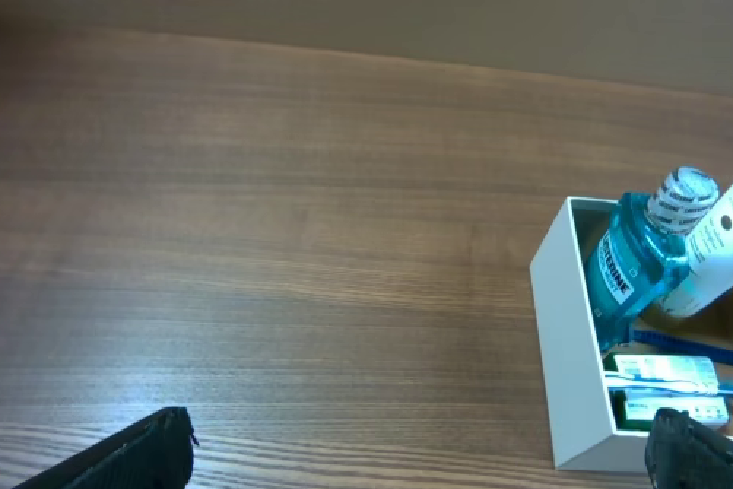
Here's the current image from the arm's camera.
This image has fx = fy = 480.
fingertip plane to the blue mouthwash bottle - 0.22 m.
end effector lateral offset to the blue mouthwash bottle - Right: 0.15 m.
